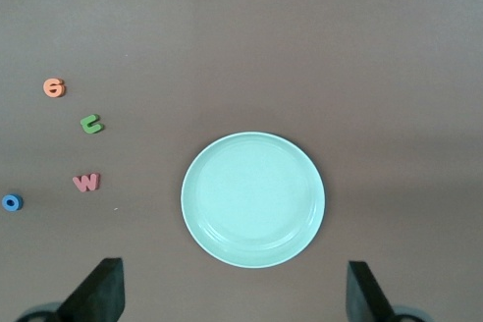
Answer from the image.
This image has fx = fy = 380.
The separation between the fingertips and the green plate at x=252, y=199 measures three hundred eighty millimetres.
